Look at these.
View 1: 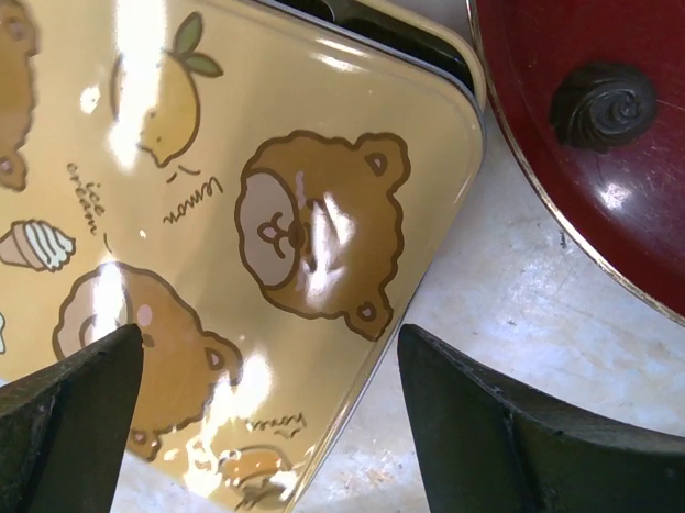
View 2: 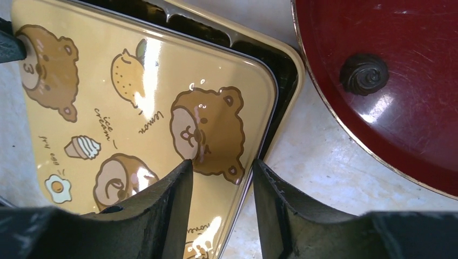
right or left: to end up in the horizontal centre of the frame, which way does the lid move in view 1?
Right.
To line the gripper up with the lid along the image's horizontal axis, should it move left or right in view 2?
Left.
